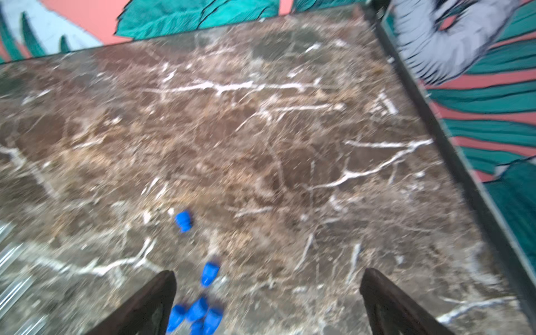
| TCP vertical move in camera frame for the bright blue stopper at pixel x=177, y=313 | Down. |
| the bright blue stopper at pixel x=177, y=313 distance along gripper axis | 50 millimetres. |
| required lateral move for the bright blue stopper at pixel x=177, y=313 | Left. |
